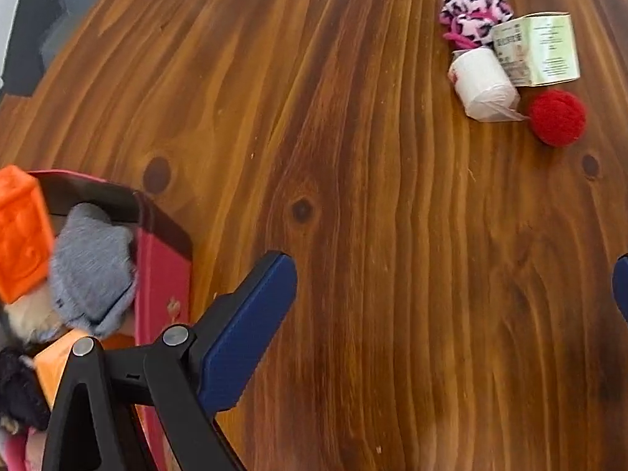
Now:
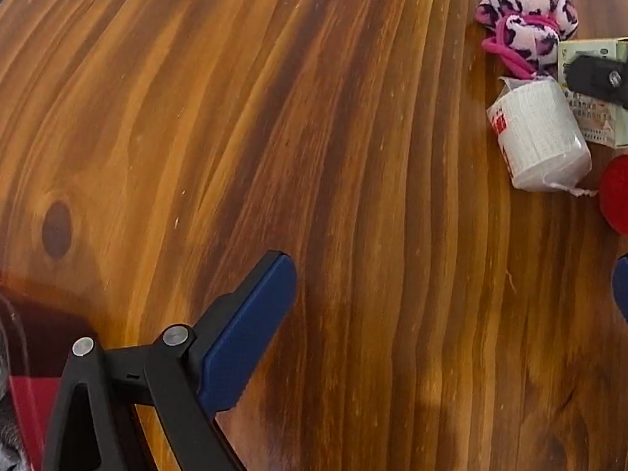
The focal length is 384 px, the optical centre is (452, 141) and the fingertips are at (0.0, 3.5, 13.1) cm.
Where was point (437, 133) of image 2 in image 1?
[417, 92]
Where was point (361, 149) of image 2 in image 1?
[369, 103]
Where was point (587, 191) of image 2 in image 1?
[520, 117]
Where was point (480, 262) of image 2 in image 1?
[449, 165]
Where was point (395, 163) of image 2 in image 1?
[391, 110]
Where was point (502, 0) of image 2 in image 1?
[454, 6]
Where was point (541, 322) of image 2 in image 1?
[496, 203]
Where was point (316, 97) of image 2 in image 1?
[338, 77]
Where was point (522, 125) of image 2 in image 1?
[467, 76]
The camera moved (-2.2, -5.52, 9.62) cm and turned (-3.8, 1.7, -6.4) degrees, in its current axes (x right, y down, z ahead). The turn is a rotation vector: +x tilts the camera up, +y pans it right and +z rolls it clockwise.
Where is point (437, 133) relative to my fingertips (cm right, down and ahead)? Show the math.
In image 1: (417, 92)
Lens distortion: small
Corrected for the turn = (417, 92) rotated by (3.8, -1.7, 6.4) degrees = (412, 61)
Shift in y = 61 − 133 = -72 px
Pixels from centre = 61 − 141 = -80 px
Depth = (focal length × move down − pixels from centre × move ahead) ÷ shift = (384 × (-5.52) − (-80) × 9.62) ÷ (-72) = (-2119.68 − (-769.6)) ÷ (-72) = -1350.08 ÷ (-72) = 18.8 cm
Right of the camera = (x − centre x) × depth ÷ focal length = (437 − 452) × 18.8 ÷ 384 = -0.7 cm
Down from the camera = (y − centre y) × depth ÷ focal length = (133 − 141) × 18.8 ÷ 384 = -0.4 cm
Offset = (right, down, depth) − fingertips = (-0.7, -0.4, 18.8) − (0.0, 3.5, 13.1) = (-0.7, -3.9, 5.7) cm
Would closing now pinch that exact spot? no
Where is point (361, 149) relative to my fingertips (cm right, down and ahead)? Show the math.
In image 1: (369, 103)
Lens distortion: small
Corrected for the turn = (369, 103) rotated by (3.8, -1.7, 6.4) degrees = (362, 67)
Shift in y = 67 − 149 = -82 px
Pixels from centre = 67 − 141 = -74 px
Depth = (focal length × move down − pixels from centre × move ahead) ÷ shift = (384 × (-5.52) − (-74) × 9.62) ÷ (-82) = (-2119.68 − (-711.88)) ÷ (-82) = -1407.8 ÷ (-82) = 17.2 cm
Right of the camera = (x − centre x) × depth ÷ focal length = (361 − 452) × 17.2 ÷ 384 = -4.1 cm
Down from the camera = (y − centre y) × depth ÷ focal length = (149 − 141) × 17.2 ÷ 384 = 0.4 cm
Offset = (right, down, depth) − fingertips = (-4.1, 0.4, 17.2) − (0.0, 3.5, 13.1) = (-4.1, -3.1, 4.1) cm
Would closing now pinch that exact spot? no
